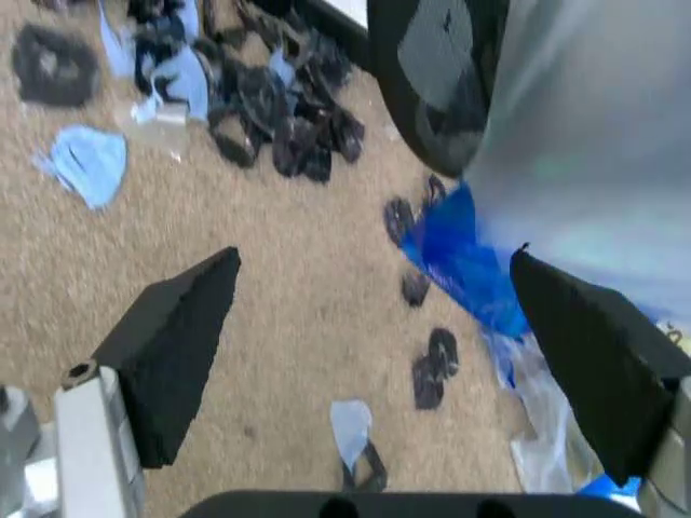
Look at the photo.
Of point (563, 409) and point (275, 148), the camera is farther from point (563, 409).
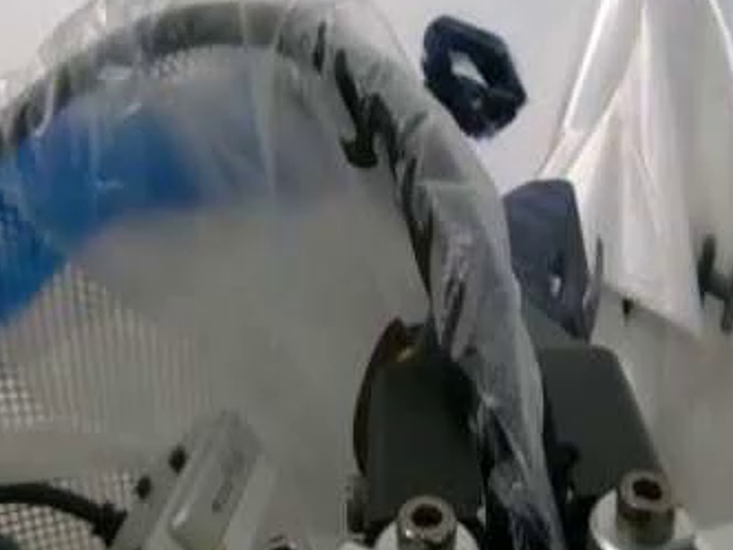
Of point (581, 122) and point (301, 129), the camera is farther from point (581, 122).
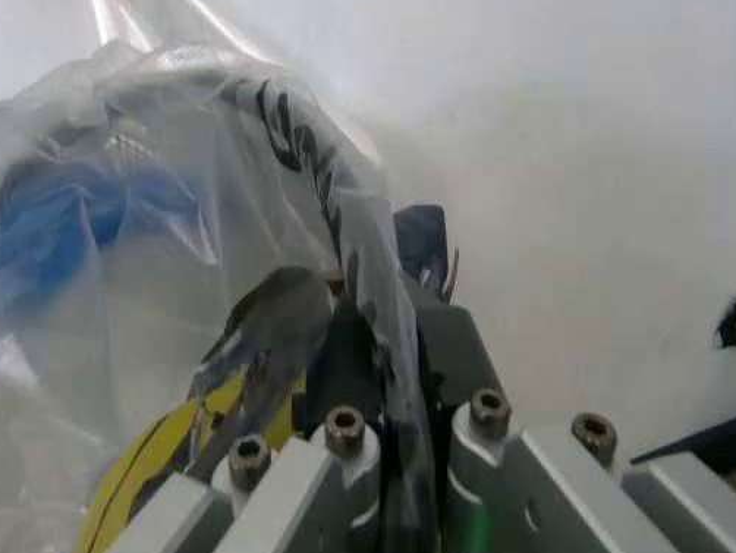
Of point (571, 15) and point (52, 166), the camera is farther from point (571, 15).
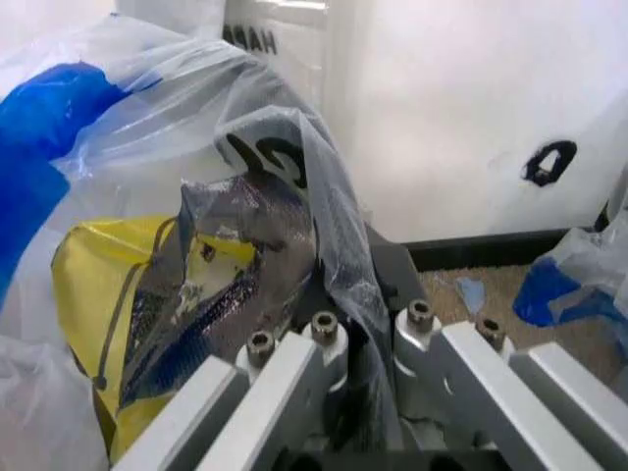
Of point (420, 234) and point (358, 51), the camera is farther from point (420, 234).
